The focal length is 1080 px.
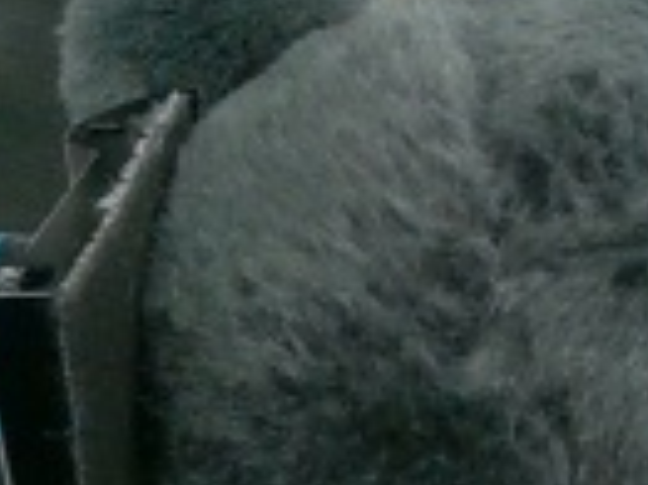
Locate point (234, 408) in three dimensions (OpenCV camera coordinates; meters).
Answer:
(-0.007, 0.013, 0.084)

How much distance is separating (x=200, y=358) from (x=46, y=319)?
0.014 m

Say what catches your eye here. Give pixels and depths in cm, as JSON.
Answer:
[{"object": "grey plush toy", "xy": [516, 284], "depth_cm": 8.1}]

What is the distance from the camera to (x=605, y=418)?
0.077 meters

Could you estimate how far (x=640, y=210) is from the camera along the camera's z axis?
0.082 m

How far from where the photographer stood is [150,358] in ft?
0.290

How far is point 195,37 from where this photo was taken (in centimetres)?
11.0

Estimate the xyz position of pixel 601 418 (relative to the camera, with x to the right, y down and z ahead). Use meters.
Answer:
(0.020, 0.013, 0.077)

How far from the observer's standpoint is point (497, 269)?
0.081m

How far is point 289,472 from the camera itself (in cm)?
8.2

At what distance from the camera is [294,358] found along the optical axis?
8.3cm

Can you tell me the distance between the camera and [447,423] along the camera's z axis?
0.079 meters

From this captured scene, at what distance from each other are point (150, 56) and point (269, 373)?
0.042 meters
